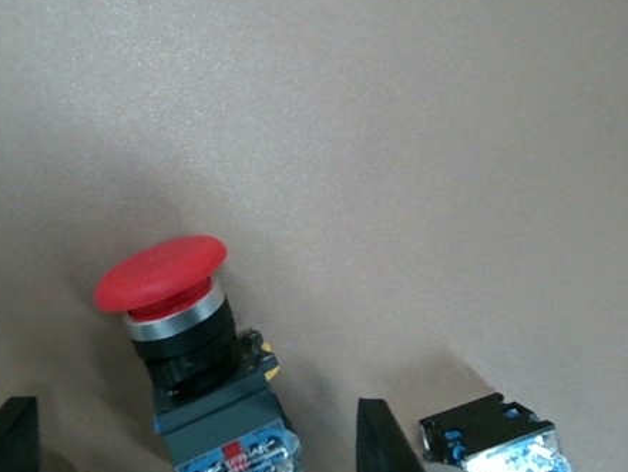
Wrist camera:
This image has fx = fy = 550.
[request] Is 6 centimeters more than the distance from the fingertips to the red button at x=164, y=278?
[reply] Yes.
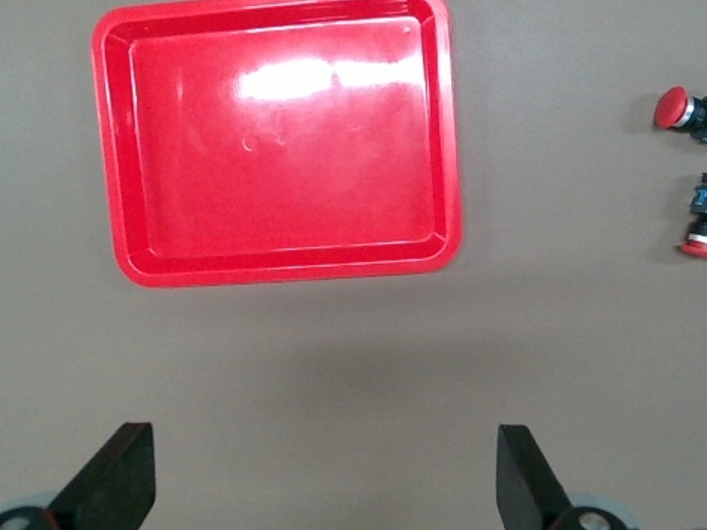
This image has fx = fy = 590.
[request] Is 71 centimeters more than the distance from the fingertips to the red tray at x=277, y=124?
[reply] Yes.
